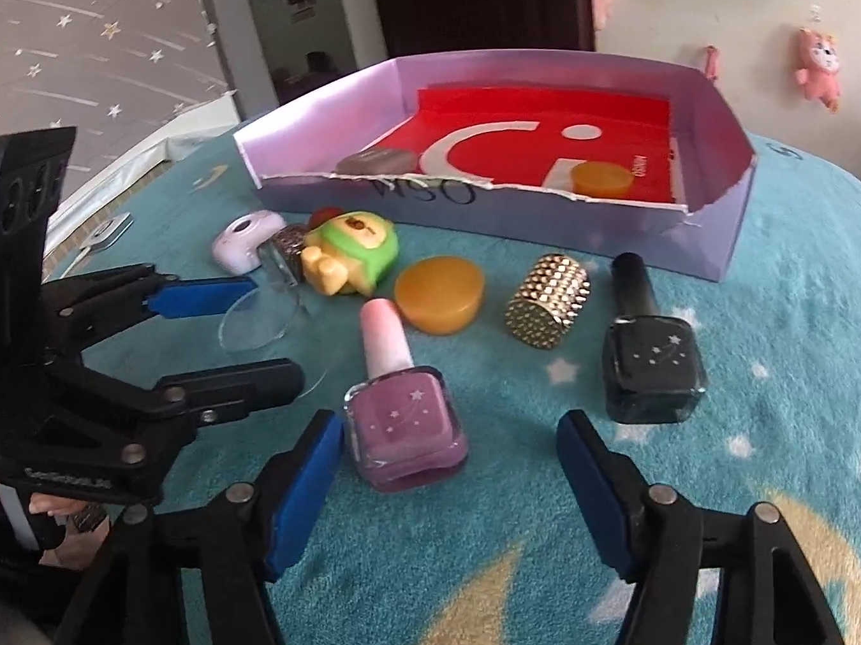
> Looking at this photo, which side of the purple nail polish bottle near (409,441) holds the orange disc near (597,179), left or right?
right
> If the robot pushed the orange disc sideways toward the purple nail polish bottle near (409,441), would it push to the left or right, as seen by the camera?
left
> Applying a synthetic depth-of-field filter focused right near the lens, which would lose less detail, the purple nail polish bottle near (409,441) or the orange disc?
the purple nail polish bottle
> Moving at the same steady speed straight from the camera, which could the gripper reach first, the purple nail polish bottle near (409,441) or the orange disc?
the purple nail polish bottle
